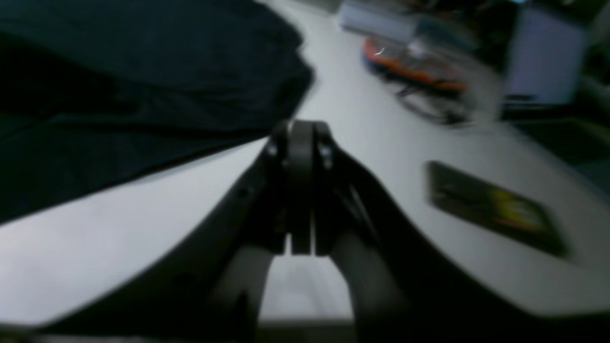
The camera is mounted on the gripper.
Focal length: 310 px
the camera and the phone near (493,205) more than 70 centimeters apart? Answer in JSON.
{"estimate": false}
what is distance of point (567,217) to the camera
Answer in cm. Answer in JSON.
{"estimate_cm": 37.4}
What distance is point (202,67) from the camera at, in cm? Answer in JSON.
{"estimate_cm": 39.6}
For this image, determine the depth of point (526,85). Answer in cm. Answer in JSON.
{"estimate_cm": 58.7}
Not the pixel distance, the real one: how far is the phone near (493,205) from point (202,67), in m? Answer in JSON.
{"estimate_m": 0.391}
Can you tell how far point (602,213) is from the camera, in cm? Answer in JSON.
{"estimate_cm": 40.9}
